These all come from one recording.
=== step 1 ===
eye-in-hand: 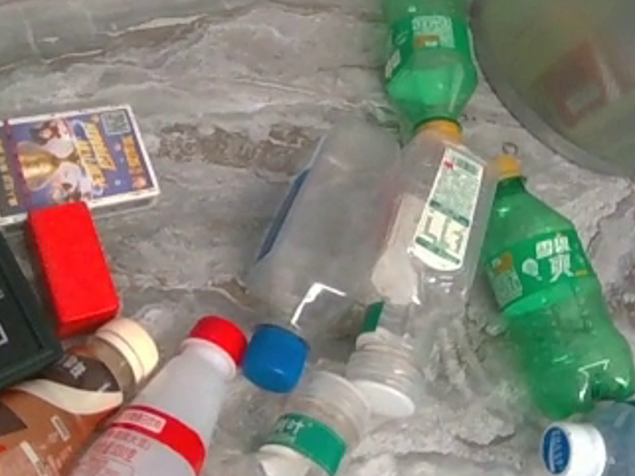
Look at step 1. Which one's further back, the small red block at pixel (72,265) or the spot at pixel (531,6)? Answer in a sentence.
In terms of distance to the camera, between the small red block at pixel (72,265) and the spot at pixel (531,6) the larger belongs to the spot at pixel (531,6).
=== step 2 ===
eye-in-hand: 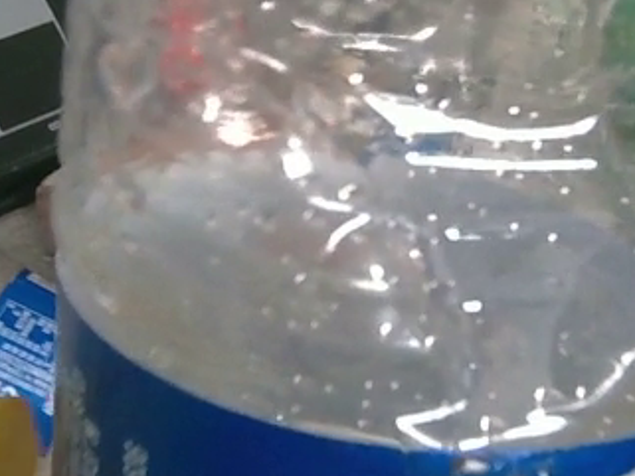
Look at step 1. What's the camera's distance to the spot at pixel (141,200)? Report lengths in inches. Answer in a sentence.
The spot at pixel (141,200) appears at a camera distance of 16.6 inches.
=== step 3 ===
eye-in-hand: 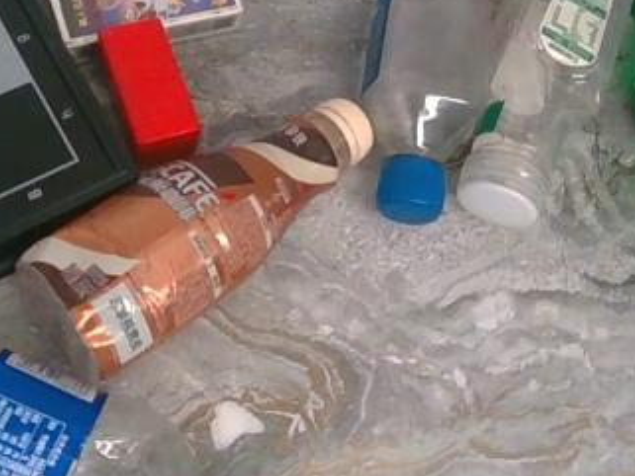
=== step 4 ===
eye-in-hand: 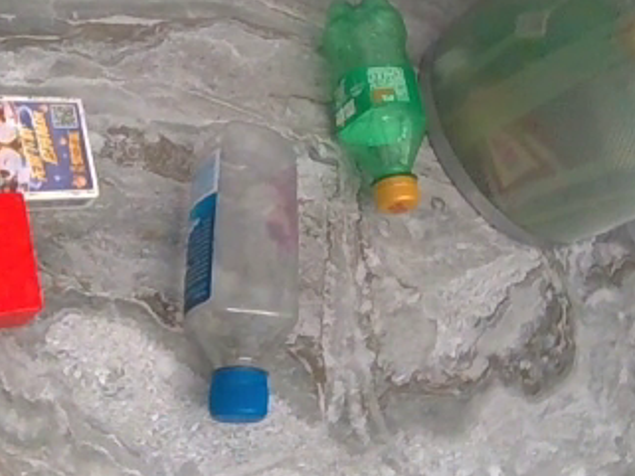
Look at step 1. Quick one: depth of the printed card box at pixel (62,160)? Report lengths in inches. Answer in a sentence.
In camera coordinates, the printed card box at pixel (62,160) has a depth of 16.2 inches.
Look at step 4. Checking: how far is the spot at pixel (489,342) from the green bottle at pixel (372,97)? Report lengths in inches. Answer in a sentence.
Measured point to point, the spot at pixel (489,342) and the green bottle at pixel (372,97) are 7.7 inches apart.
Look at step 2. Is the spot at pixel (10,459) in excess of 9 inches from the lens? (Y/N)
N
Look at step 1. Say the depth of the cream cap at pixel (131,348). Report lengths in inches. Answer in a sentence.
The cream cap at pixel (131,348) is at a depth of 14.6 inches.
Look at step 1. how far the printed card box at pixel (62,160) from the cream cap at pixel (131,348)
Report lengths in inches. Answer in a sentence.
distance from the printed card box at pixel (62,160) to the cream cap at pixel (131,348) is roughly 4.4 inches
